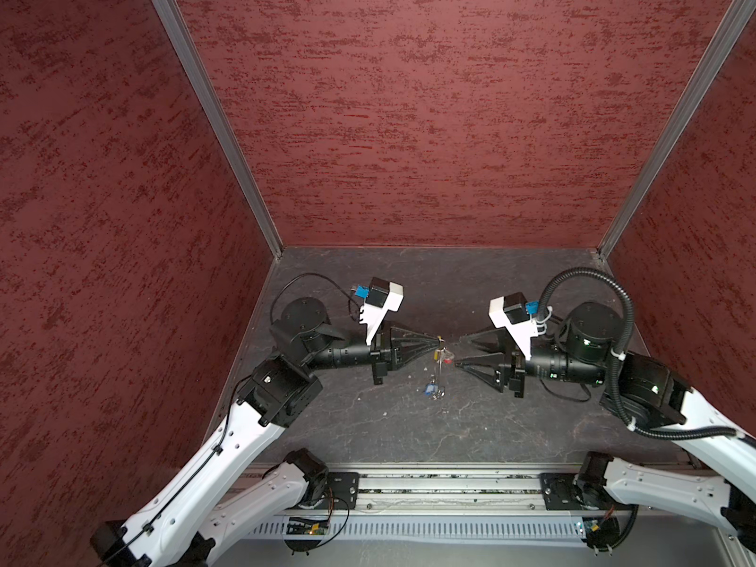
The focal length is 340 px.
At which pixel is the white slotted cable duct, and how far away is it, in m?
(257, 531), 0.556 m
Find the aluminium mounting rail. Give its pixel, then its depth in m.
(386, 492), 0.767 m
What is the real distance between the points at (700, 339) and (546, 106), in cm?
69.6
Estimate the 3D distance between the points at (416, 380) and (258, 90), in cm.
84.4
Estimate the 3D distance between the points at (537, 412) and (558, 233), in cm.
63.8
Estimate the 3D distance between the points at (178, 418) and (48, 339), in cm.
34.9
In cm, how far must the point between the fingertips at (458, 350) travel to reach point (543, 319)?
14.6
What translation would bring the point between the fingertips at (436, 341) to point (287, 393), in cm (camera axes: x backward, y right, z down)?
8.3, -19.8, 5.4
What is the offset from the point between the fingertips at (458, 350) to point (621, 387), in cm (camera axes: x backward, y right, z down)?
9.9, 19.8, 2.7
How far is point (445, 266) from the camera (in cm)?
119.5
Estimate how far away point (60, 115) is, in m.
0.52
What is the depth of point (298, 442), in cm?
83.4
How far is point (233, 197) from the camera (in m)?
1.00
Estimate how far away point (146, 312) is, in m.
0.69
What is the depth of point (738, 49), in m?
0.75
